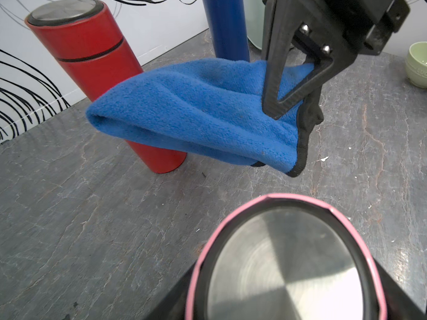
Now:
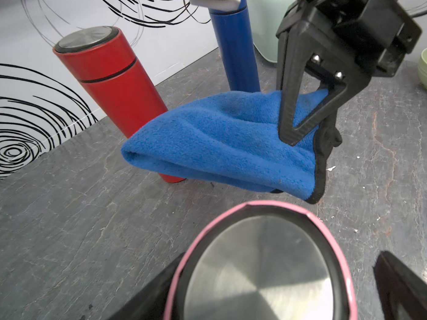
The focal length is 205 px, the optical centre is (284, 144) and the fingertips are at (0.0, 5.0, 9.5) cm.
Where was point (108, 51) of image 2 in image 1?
[92, 27]
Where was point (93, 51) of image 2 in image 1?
[75, 26]
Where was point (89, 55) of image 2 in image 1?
[70, 30]
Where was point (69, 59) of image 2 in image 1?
[46, 33]
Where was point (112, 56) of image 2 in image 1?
[97, 33]
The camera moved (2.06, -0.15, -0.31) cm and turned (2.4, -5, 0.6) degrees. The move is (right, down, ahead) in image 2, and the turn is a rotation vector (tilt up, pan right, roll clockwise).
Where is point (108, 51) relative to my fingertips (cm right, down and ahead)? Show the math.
In image 1: (92, 27)
Lens distortion: small
Corrected for the turn = (92, 27) rotated by (-2.4, 5, -0.6) degrees = (126, 48)
Shift in x = 126 − 108 = 18 px
Pixels from centre = 126 − 284 = -158 px
Depth = (focal length × move right − pixels from centre × move ahead) / shift = (205 × 2.06 − (-158) × (-0.31)) / 18 = (422.3 − 48.98) / 18 = 373.32 / 18 = 20.7 cm
Right of the camera ≈ -17.8 cm
Down from the camera ≈ -8.8 cm
From the fingertips = (right, down, depth) − fingertips = (-17.8, -8.8, 20.7) − (0.0, 5.0, 9.5) = (-17.8, -13.8, 11.2) cm
Between the fingers? no
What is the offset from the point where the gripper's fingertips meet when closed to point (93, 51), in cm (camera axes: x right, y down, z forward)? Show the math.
In image 1: (75, 26)
Lens distortion: small
Corrected for the turn = (75, 26) rotated by (-2.4, 5, -0.6) degrees = (111, 48)
Shift in x = 111 − 93 = 18 px
Pixels from centre = 111 − 284 = -173 px
Depth = (focal length × move right − pixels from centre × move ahead) / shift = (205 × 2.06 − (-173) × (-0.31)) / 18 = (422.3 − 53.63) / 18 = 368.67 / 18 = 20.5 cm
Right of the camera ≈ -19.1 cm
Down from the camera ≈ -8.7 cm
From the fingertips = (right, down, depth) − fingertips = (-19.1, -8.7, 20.5) − (0.0, 5.0, 9.5) = (-19.1, -13.7, 11.0) cm
Between the fingers? no
